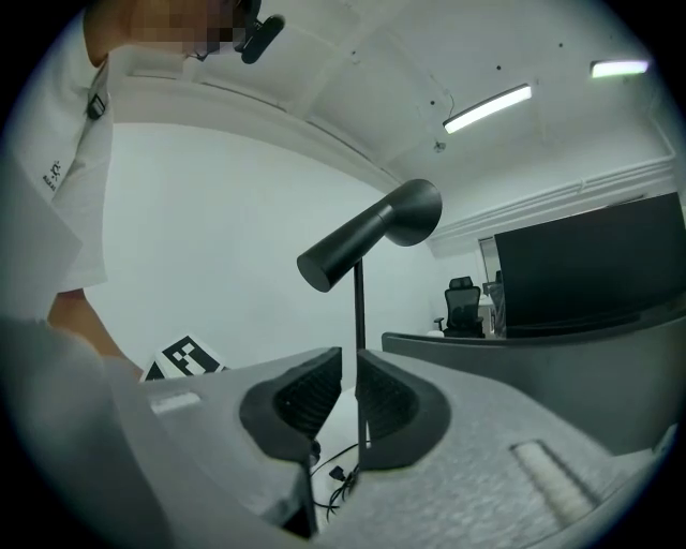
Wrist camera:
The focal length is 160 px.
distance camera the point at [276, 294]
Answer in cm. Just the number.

104

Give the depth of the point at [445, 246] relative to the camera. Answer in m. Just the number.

2.97

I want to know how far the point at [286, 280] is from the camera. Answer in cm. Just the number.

110

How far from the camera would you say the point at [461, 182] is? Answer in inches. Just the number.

98

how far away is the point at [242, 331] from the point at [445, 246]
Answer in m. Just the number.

3.48

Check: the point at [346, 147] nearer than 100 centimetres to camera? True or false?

false

